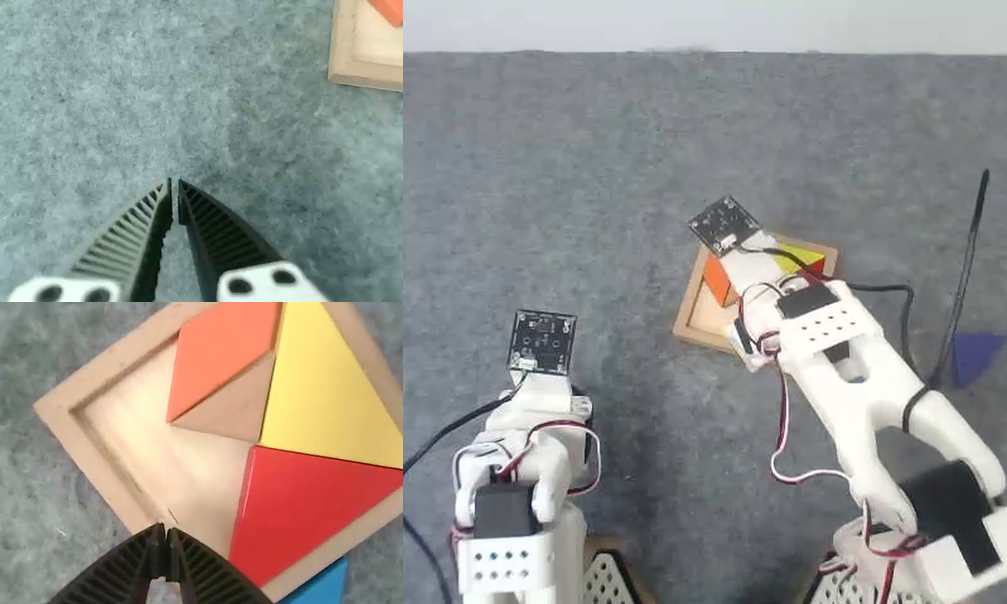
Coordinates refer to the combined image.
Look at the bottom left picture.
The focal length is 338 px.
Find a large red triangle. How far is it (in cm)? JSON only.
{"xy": [304, 500], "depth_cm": 14.0}
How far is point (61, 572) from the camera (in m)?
0.15
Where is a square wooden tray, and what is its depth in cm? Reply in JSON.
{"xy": [105, 448], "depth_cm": 13.9}
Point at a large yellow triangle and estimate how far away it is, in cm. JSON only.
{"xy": [326, 392], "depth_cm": 13.6}
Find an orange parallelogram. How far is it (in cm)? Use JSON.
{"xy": [221, 347], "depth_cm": 13.2}
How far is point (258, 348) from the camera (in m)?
0.13
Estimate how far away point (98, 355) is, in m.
0.14
